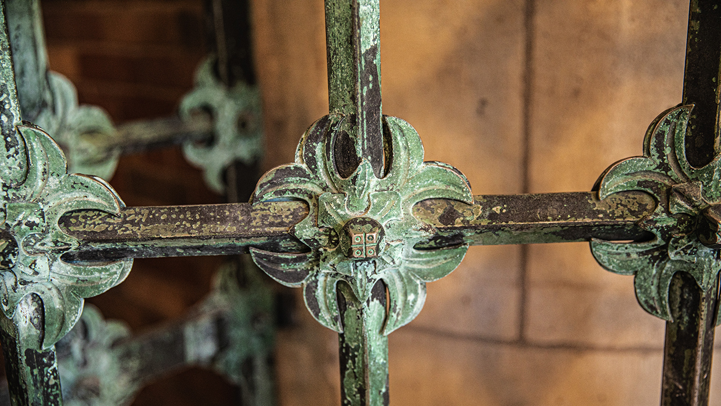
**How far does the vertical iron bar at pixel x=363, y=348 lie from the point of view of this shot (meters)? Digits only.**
0.427

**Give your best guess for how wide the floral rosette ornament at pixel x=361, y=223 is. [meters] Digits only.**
0.099

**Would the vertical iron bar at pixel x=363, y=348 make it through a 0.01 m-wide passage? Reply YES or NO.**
NO.

